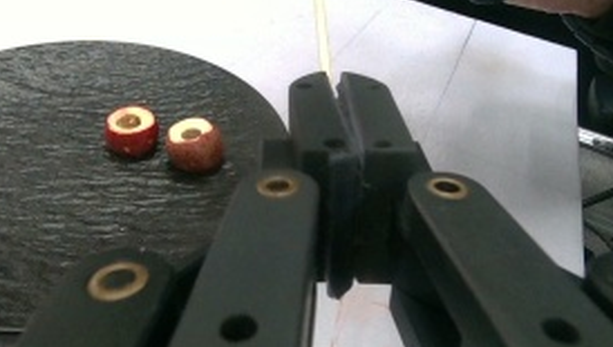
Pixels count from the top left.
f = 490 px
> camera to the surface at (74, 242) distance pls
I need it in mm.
211
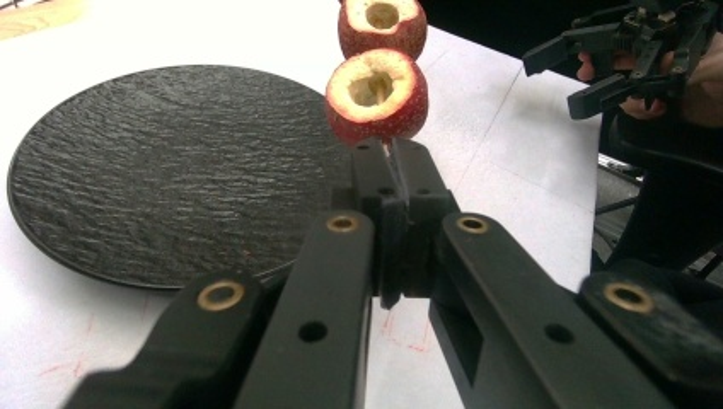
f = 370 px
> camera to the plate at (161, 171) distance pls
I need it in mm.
235
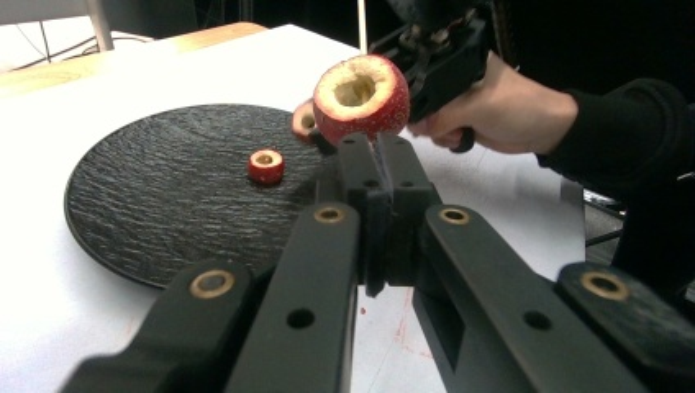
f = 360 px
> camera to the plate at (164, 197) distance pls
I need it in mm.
243
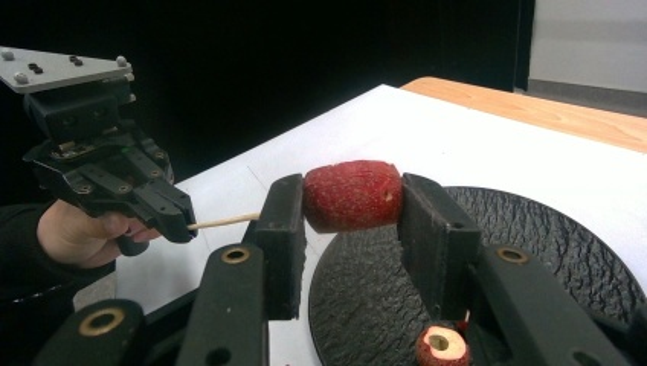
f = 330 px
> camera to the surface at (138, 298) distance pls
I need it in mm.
341
